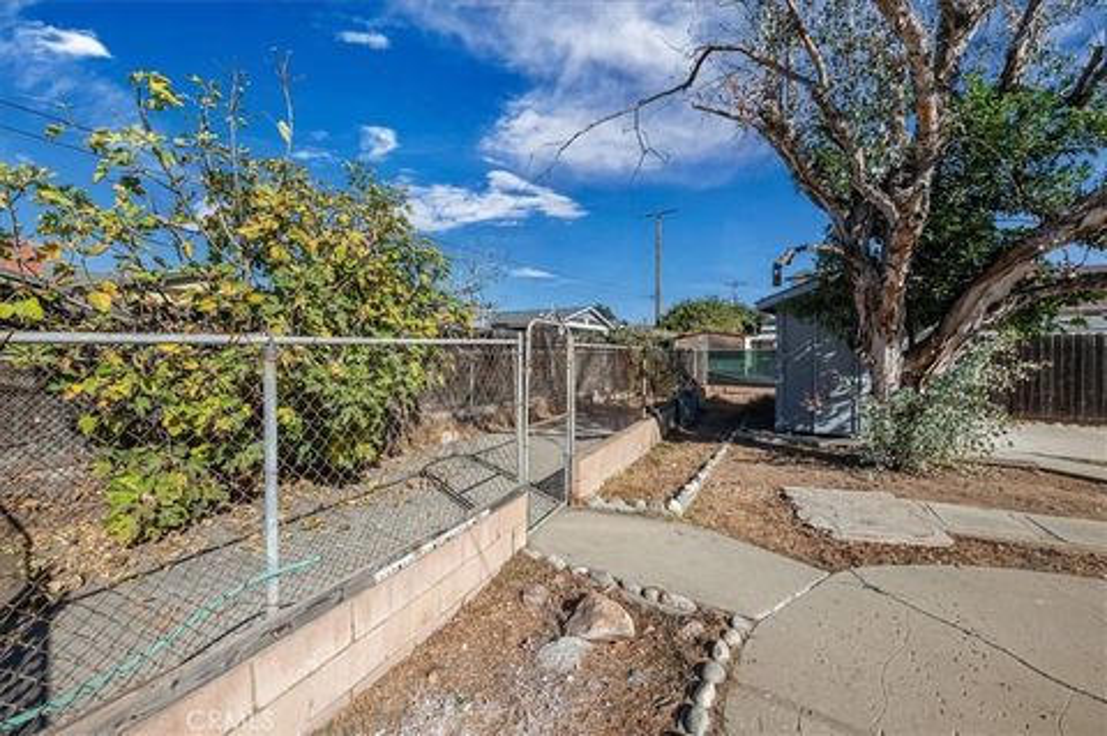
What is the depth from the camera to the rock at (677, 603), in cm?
369.1
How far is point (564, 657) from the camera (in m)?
3.159
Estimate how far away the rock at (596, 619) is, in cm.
338.3
